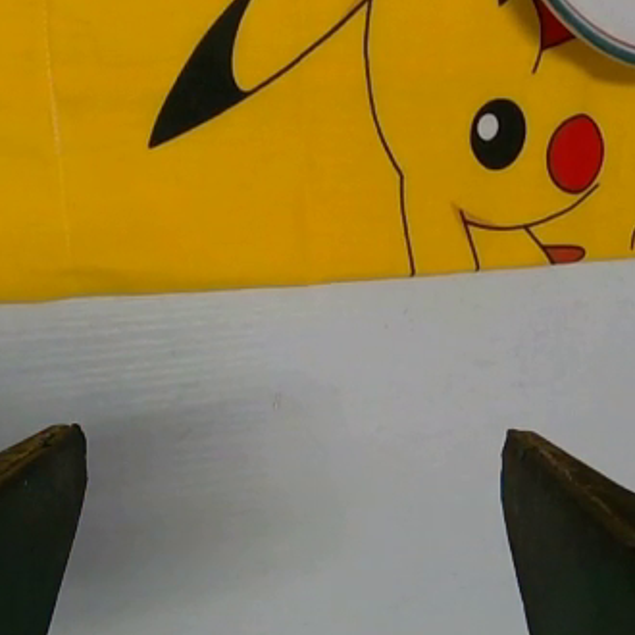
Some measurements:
How far is the yellow cartoon-printed cloth placemat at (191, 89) from my fingertips?
That's about 6.9 in.
